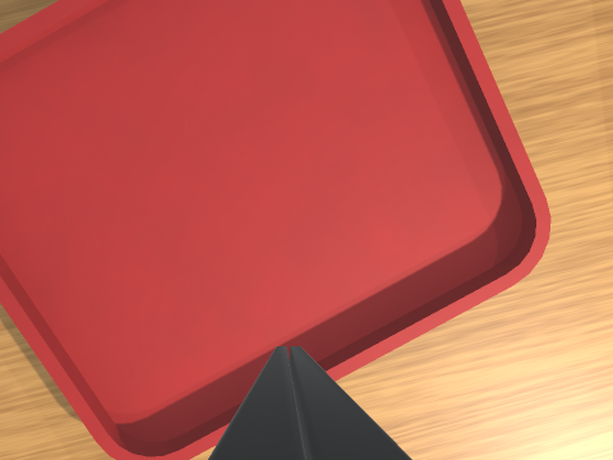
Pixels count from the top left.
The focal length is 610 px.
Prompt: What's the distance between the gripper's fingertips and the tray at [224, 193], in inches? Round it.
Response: 7 in.

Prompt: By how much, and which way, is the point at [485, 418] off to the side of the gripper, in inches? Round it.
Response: Right: 5 in.

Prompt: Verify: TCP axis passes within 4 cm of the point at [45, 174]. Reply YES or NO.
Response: NO.

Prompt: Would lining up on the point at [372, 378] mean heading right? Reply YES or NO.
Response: YES.

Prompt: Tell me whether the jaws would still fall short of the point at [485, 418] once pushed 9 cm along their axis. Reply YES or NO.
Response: YES.

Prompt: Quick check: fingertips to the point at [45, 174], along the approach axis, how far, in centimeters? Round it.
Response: 17 cm.

